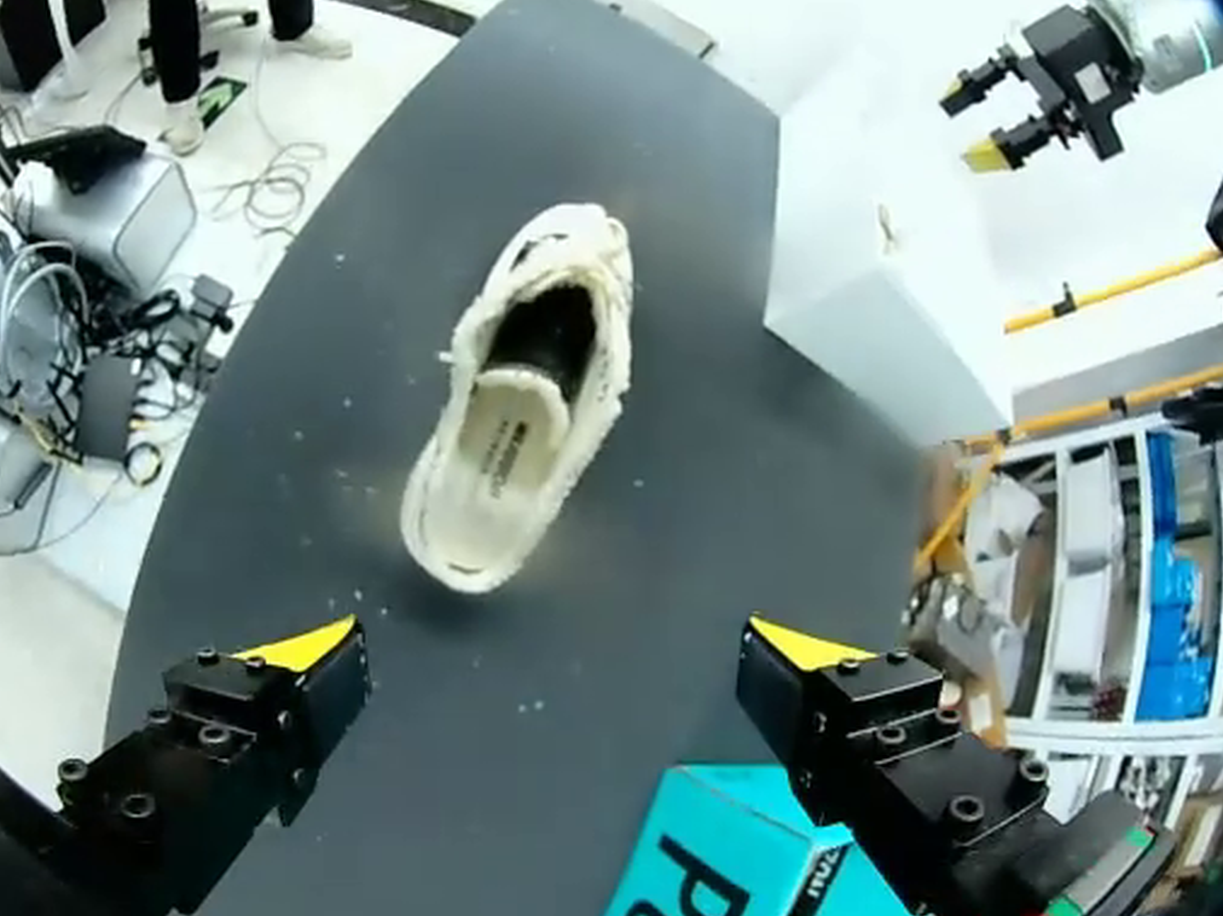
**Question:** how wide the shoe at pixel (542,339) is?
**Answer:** 3.3 in

